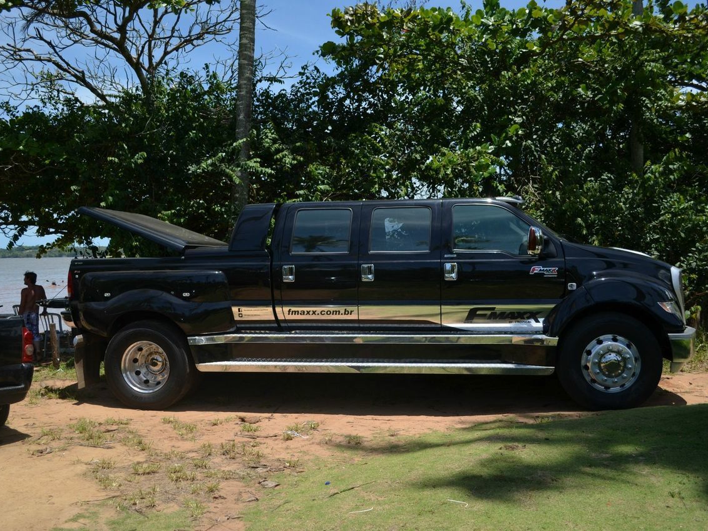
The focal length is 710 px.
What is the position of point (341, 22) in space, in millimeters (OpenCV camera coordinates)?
(-205, -3970, 11600)

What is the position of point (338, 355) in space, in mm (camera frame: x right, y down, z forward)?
(-155, 930, 7307)

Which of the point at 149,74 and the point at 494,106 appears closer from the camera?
the point at 494,106

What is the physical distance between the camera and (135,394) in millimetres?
7673

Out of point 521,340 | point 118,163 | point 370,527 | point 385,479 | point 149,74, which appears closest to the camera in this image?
point 370,527

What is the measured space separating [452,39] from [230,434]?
7.59 metres

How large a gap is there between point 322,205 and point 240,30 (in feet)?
16.8

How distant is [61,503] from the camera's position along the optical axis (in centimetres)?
481

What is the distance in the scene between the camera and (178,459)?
231 inches

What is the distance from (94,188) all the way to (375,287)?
6.17 m

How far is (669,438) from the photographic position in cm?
485

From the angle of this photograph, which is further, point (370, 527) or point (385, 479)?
point (385, 479)

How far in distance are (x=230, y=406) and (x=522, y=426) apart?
131 inches

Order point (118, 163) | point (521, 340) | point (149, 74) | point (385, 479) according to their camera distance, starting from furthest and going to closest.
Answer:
1. point (149, 74)
2. point (118, 163)
3. point (521, 340)
4. point (385, 479)

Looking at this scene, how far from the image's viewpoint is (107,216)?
25.5 ft

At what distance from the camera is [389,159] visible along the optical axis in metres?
11.4

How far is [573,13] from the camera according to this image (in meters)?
10.6

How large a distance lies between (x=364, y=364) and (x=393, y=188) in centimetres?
473

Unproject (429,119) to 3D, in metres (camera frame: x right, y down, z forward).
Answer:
(1.26, -2.43, 11.81)

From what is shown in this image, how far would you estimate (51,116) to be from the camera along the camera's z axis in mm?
11749

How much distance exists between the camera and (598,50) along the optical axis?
11238mm

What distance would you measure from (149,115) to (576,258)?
7.30m

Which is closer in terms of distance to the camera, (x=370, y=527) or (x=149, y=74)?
(x=370, y=527)
